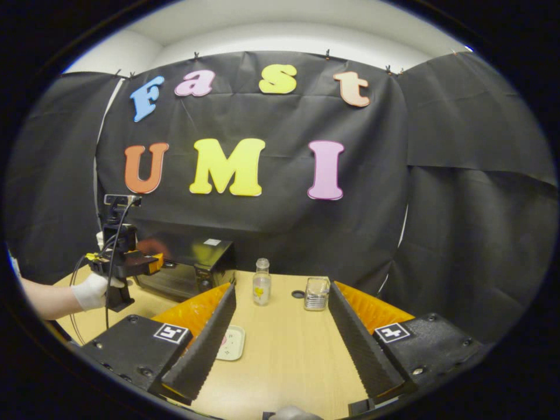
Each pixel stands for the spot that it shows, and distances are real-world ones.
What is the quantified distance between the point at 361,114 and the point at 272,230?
0.760m

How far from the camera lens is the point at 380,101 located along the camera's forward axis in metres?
0.696

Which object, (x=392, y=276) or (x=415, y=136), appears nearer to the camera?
(x=415, y=136)

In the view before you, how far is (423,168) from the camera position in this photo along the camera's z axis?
63.4 centimetres

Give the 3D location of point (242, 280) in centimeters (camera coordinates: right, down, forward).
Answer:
(-14.6, 31.2, 66.4)

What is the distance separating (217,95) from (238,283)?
987 mm

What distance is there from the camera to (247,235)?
0.799 meters

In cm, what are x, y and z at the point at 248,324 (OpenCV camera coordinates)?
(-9.0, 36.8, 42.8)

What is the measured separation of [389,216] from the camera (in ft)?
2.516

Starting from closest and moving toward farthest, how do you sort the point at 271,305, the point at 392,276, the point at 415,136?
the point at 271,305 → the point at 415,136 → the point at 392,276

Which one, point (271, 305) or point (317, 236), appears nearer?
point (271, 305)

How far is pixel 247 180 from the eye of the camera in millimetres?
780

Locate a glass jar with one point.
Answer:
[317, 293]

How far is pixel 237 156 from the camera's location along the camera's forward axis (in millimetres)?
770

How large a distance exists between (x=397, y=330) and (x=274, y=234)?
2.441 ft

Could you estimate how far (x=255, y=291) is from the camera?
0.514 metres

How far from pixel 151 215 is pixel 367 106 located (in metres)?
1.262

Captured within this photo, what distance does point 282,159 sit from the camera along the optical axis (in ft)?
2.528
